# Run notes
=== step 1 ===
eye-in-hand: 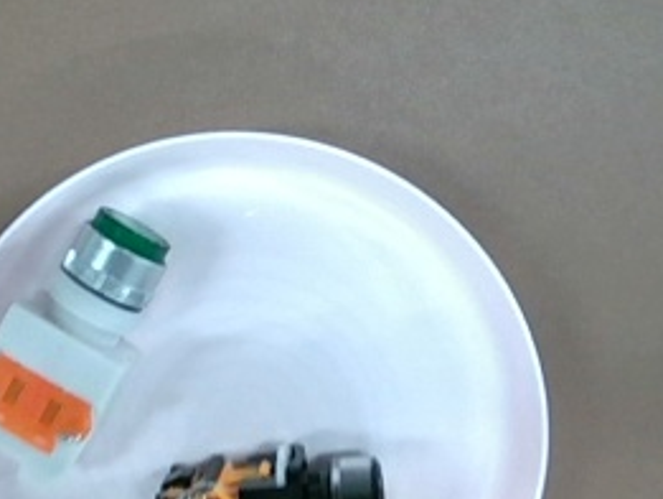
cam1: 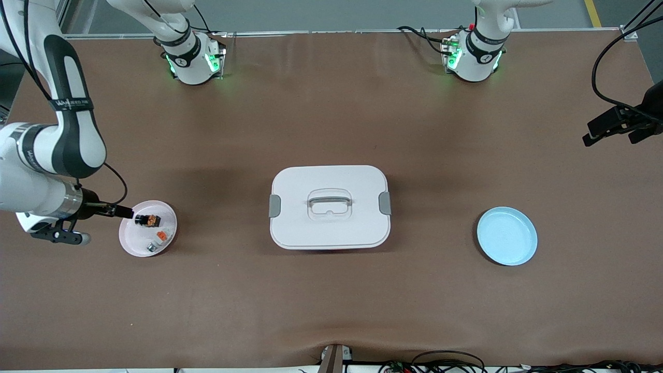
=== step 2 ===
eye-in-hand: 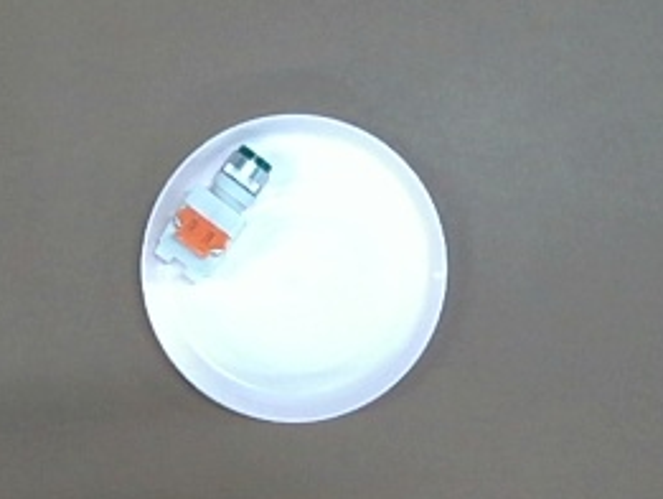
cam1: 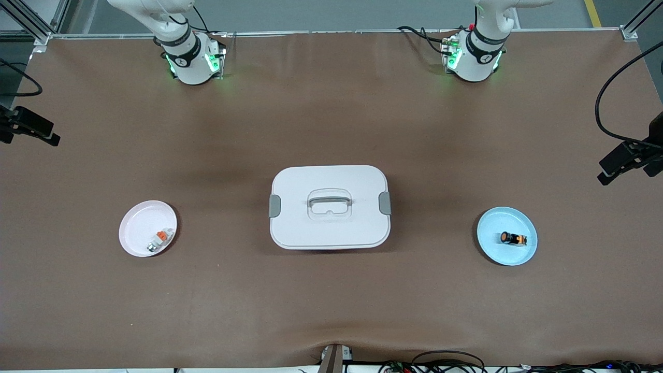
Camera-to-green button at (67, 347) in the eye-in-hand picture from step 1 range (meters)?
0.271 m.
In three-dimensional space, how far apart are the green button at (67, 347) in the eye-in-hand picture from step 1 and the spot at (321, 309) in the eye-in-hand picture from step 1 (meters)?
0.076 m.
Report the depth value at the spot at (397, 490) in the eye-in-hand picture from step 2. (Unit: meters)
0.614 m.
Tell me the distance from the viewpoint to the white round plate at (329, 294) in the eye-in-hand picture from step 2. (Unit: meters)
0.609 m.
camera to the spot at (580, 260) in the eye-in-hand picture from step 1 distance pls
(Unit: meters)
0.304 m.
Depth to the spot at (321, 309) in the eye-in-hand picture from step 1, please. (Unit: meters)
0.298 m.
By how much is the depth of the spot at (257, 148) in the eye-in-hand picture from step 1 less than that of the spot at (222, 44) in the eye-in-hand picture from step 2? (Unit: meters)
0.327 m.
